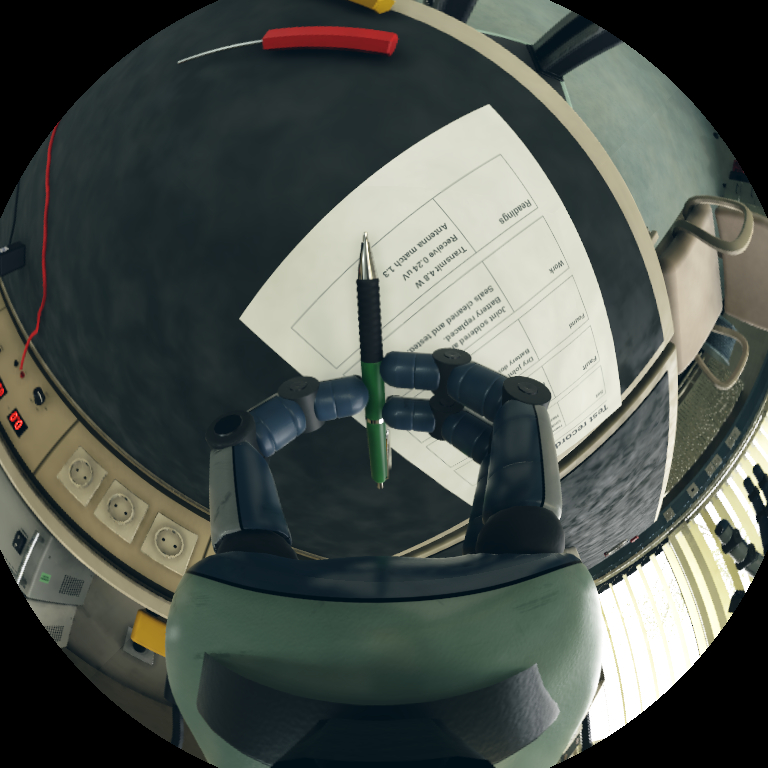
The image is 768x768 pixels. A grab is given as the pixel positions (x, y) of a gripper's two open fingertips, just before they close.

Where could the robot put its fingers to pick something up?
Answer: [[317, 72], [337, 20]]

